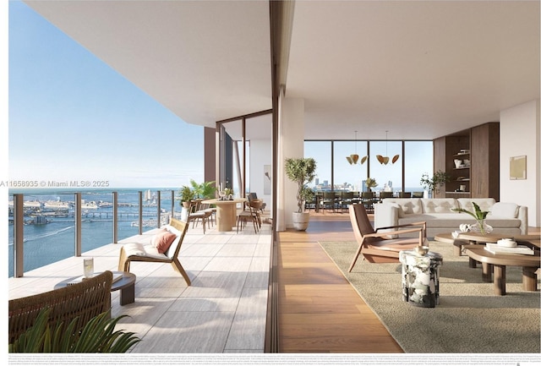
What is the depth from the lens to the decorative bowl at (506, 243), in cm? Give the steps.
Edge pixels: (496, 242), (516, 242)
Actual size parallel to the image plane: about 20.4 cm
Apparent size = 516 - 496 = 20 px
Focal length: about 330 px
Depth = focal length * actual size / apparent size = 330 * 20.4 / 20 = 336.6 cm
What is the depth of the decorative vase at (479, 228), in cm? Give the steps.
Edge pixels: (469, 228), (492, 227)
Actual size parallel to the image plane: about 30.4 cm
Apparent size = sqrt((492 - 469)^2 + (228 - 227)^2) = 23 px
Depth = focal length * actual size / apparent size = 330 * 30.4 / 23 = 436.2 cm
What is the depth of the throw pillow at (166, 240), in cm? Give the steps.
Edge pixels: (172, 232), (158, 252)
Actual size parallel to the image plane: about 27.9 cm
Apparent size = sqrt((172 - 158)^2 + (252 - 232)^2) = 24 px
Depth = focal length * actual size / apparent size = 330 * 27.9 / 24 = 383.6 cm
